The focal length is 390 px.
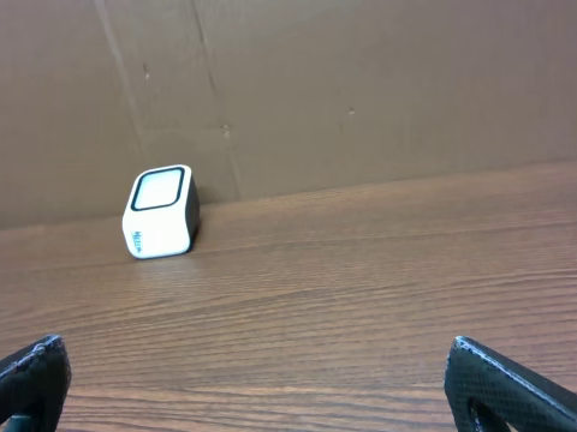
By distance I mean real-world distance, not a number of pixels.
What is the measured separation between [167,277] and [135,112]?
0.966ft

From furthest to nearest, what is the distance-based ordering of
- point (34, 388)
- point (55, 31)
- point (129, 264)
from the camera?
point (55, 31)
point (129, 264)
point (34, 388)

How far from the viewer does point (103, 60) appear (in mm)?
573

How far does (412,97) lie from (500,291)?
1.003ft

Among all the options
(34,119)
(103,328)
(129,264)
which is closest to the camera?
(103,328)

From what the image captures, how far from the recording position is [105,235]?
24.22 inches

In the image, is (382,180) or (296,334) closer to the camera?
(296,334)

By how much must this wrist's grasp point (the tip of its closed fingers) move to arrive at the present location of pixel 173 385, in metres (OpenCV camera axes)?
(-0.089, 0.110, 0.228)

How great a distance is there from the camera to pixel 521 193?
522 millimetres

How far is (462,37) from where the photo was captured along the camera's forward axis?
20.70 inches

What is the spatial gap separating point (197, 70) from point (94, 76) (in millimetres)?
170

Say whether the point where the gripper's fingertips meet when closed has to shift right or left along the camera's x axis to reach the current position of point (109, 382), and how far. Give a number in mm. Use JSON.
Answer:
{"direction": "left", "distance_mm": 151}

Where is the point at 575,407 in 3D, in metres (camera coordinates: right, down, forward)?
(0.045, 0.030, 0.065)

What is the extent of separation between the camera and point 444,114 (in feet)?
1.875

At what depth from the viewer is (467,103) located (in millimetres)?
562

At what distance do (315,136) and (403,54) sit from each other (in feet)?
0.531

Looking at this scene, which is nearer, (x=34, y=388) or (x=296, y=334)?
(x=34, y=388)

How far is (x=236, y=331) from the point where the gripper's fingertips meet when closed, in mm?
290

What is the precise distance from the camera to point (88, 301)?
454mm

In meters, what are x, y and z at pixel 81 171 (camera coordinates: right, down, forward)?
(-0.371, -0.081, 0.665)

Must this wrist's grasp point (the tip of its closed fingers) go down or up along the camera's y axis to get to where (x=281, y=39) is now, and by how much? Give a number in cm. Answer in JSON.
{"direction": "up", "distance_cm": 28.1}

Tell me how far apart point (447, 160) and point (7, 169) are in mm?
762

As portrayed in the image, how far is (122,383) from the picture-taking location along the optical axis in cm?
33.3

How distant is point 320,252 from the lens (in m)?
0.473

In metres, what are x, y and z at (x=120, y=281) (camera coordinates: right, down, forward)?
(-0.215, 0.084, 0.483)

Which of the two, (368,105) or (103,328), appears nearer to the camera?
(103,328)

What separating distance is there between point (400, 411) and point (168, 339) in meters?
0.219
